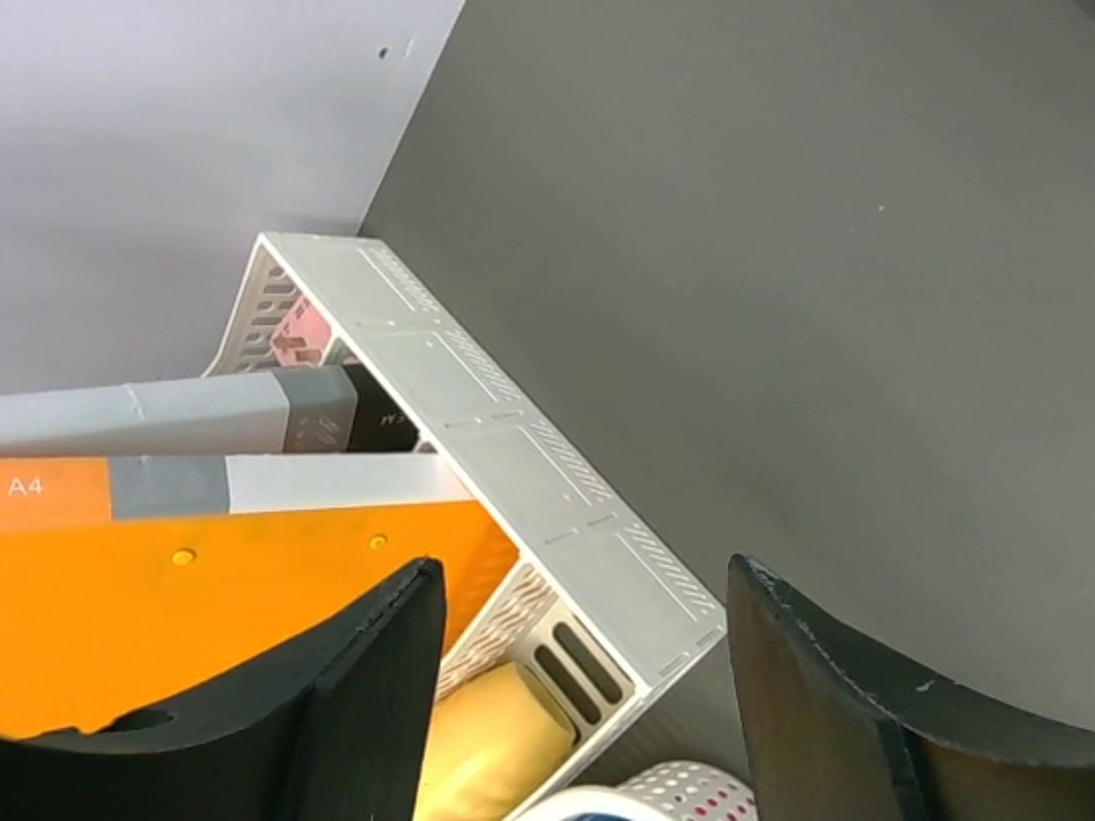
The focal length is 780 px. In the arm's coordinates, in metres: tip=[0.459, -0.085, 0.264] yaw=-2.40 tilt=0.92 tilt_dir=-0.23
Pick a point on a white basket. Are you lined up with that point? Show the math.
White basket: pixel (693, 804)
Spot straight below the gripper: (911, 452)
Error right in the picture: about -0.076 m
Error up in the picture: about -0.170 m
Picture right, in the arm's axes = (cos(yaw), sin(yaw)) = (cos(-2.40), sin(-2.40)) = (-0.737, -0.675)
Picture up, in the arm's axes = (-sin(yaw), cos(yaw)) = (0.675, -0.737)
Move = error right * picture right + error up * picture up = -0.076 * (-0.737, -0.675) + (-0.170) * (0.675, -0.737) = (-0.059, 0.177) m
Goal = tip + move = (0.459, -0.085) + (-0.059, 0.177) = (0.400, 0.092) m
Length of the move = sqrt((-0.059)^2 + 0.177^2) = 0.187 m
Lined up (within 0.02 m)? 0.187 >= 0.02, so no
